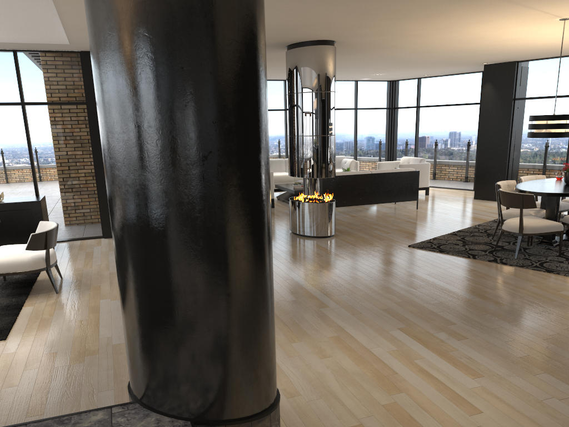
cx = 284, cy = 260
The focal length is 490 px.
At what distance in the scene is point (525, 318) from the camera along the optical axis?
417 cm

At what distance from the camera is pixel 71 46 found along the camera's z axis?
21.7ft

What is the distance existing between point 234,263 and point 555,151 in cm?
917

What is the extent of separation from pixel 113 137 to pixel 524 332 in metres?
3.34

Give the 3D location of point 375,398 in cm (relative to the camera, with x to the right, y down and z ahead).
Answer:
(56, 85, 301)

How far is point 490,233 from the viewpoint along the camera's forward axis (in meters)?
7.31

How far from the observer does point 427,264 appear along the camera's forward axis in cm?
582

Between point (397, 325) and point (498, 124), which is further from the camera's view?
point (498, 124)

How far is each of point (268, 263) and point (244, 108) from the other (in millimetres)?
718

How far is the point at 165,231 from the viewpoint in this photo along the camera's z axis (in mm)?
2206

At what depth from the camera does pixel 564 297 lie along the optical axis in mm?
4642

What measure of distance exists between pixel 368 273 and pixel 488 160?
6.18 metres

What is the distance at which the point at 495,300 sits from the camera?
4604mm

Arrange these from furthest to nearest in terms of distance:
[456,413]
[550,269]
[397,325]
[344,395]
[550,269] > [397,325] > [344,395] > [456,413]

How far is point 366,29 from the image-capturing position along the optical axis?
5.94m

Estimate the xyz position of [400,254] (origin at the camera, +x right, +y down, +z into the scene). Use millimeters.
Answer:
(1486, -72, 6291)

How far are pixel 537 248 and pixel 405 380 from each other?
13.5ft

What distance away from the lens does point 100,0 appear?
2.07 meters

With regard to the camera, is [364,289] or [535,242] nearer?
[364,289]

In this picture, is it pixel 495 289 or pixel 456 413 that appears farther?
pixel 495 289

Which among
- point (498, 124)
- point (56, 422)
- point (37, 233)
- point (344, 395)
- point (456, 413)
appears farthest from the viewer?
point (498, 124)

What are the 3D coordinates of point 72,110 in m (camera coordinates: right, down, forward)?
(-3.12, -2.20, 7.21)

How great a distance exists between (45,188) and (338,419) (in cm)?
629
